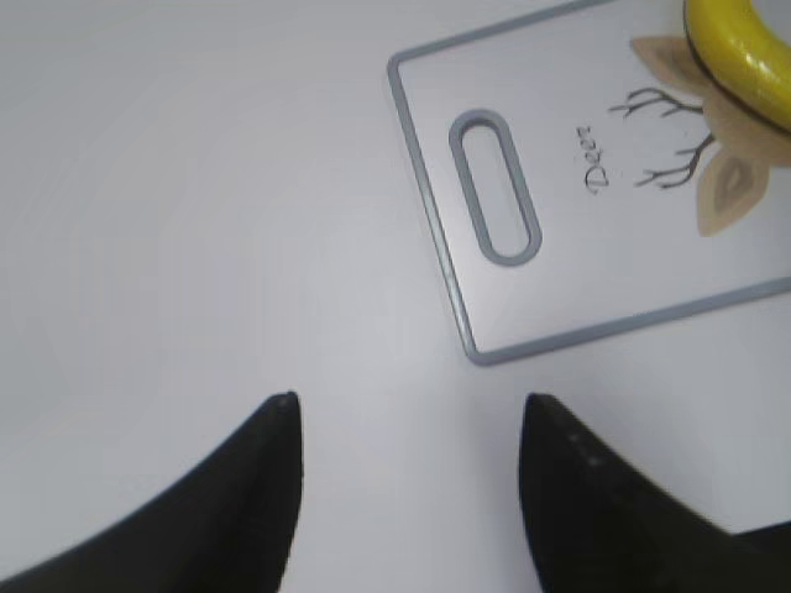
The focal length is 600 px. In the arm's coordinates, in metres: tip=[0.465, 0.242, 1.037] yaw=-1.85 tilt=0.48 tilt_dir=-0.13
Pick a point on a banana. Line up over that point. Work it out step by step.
Banana: pixel (743, 54)
Where the gripper would land: (434, 380)
Offset right in the image ≈ 0.179 m
Offset up in the image ≈ 0.193 m
Image right, in the arm's axes = (cos(yaw), sin(yaw)) = (cos(-1.85), sin(-1.85)) = (-0.276, -0.961)
Image up, in the arm's axes = (-sin(yaw), cos(yaw)) = (0.961, -0.276)
Move = offset right * image right + offset up * image up = 0.179 * (-0.276, -0.961) + 0.193 * (0.961, -0.276) = (0.136, -0.225) m
New position = tip + move = (0.465, 0.242) + (0.136, -0.225) = (0.601, 0.017) m
Length of the move = sqrt(0.136^2 + (-0.225)^2) = 0.263 m
Lined up before moving (within 0.02 m)? 0.263 >= 0.02, so no
